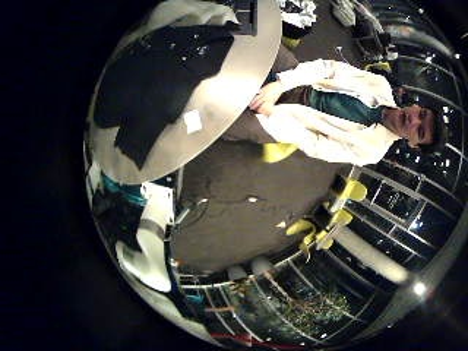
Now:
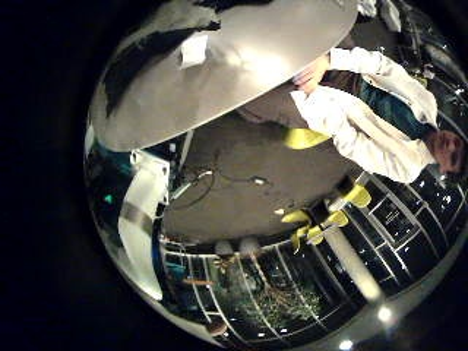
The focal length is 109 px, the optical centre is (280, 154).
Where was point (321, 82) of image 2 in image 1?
[276, 103]
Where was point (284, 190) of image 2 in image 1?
[280, 203]
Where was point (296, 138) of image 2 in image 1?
[272, 152]
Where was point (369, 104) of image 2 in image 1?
[319, 108]
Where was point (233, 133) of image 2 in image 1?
[219, 160]
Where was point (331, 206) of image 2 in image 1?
[331, 208]
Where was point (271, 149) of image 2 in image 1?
[256, 168]
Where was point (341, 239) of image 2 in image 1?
[351, 236]
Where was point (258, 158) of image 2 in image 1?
[246, 178]
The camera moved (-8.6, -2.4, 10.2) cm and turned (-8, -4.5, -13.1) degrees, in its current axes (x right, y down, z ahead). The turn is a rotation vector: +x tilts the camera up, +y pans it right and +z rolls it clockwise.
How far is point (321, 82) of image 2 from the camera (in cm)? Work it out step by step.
Match in image 1: (276, 103)
Lens distortion: too large to triangulate
Depth by eye ~ 39.3 cm
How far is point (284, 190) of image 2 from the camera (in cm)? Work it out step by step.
Match in image 1: (280, 203)
Lens distortion: small
Corrected for the turn = (280, 203) rotated by (8, 4.5, 13.1) degrees = (279, 186)
Parallax in x = 279 - 284 = -5 px, too small to triangulate
Depth by eye ~ 165.2 cm
